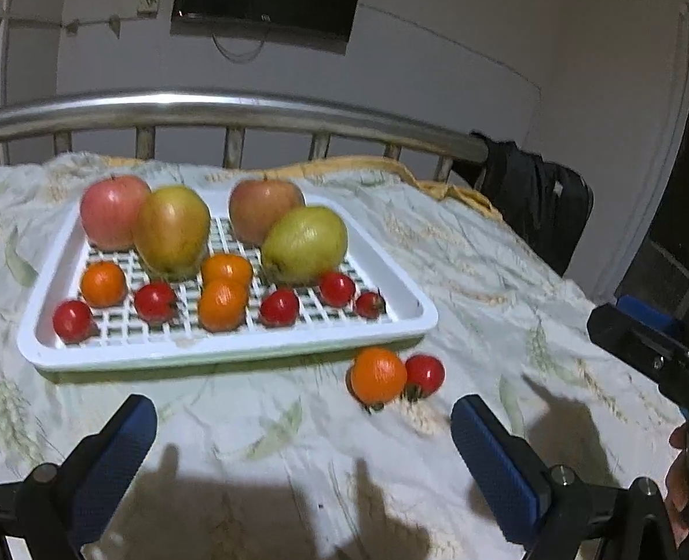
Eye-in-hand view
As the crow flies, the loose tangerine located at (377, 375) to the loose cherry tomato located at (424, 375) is 40 mm.
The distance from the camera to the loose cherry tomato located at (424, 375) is 245 mm.
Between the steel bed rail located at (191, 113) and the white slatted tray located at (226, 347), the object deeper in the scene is the steel bed rail.
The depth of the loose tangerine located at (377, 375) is 229 mm.
